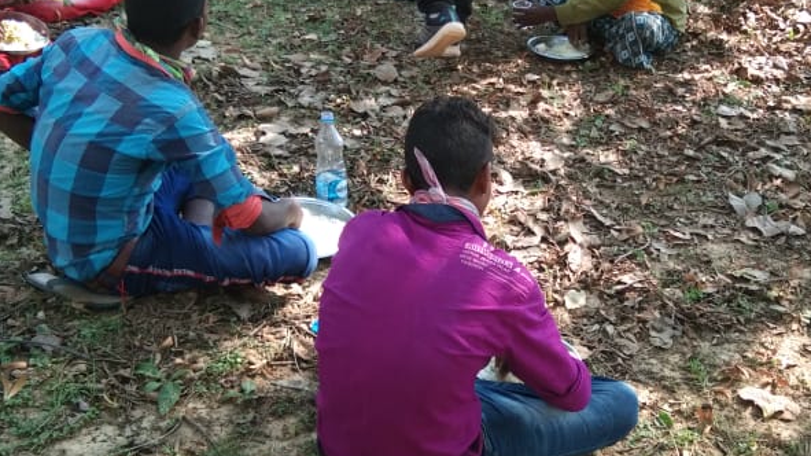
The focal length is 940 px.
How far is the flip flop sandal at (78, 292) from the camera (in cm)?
365.6
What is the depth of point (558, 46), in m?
5.938
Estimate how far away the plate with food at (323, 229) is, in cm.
415.2
